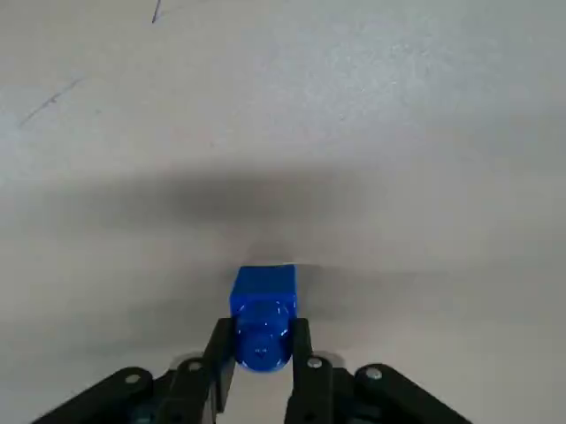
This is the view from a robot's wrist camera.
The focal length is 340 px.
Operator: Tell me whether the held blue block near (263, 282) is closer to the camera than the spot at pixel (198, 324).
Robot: yes
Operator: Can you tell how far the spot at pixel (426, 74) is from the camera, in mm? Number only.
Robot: 162
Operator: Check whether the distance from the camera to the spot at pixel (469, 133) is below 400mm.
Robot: yes
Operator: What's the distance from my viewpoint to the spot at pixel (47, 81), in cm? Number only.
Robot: 16.8
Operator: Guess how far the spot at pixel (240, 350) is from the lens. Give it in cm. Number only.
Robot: 14.2
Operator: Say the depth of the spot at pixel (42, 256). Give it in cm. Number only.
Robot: 18.8
